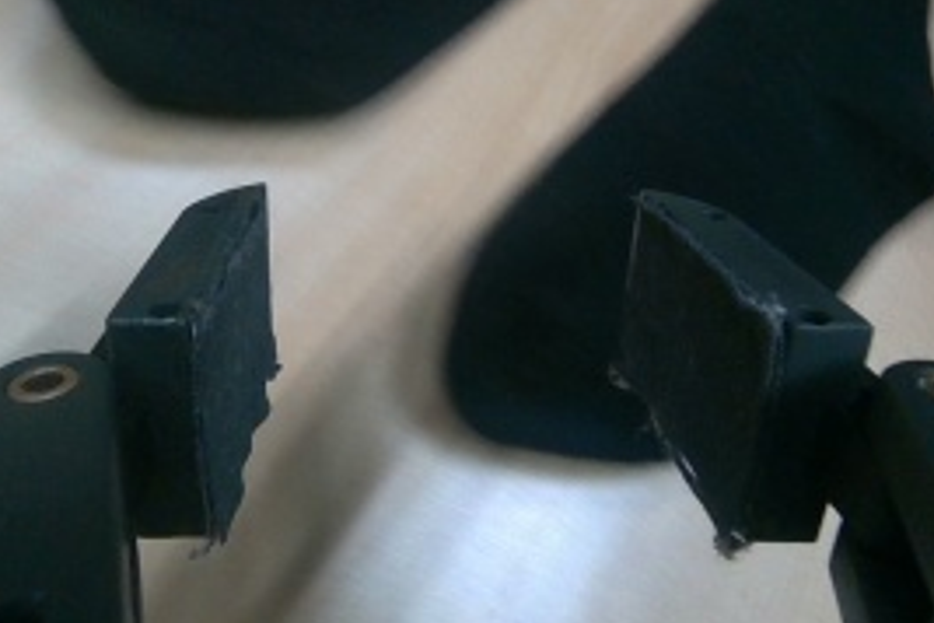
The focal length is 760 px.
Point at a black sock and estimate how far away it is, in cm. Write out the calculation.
Location: (781, 124)
Opposite edges: (622, 98), (850, 271)
Apparent size = sqrt((850 - 622)**2 + (271 - 98)**2) = 286 px
True size ~ 7.3 cm
Distance from the camera = focal length * true size / apparent size = 760 * 7.3 / 286 = 19.4 cm
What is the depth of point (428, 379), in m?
0.151
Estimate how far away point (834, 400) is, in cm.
7.1
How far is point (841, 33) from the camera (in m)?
0.233
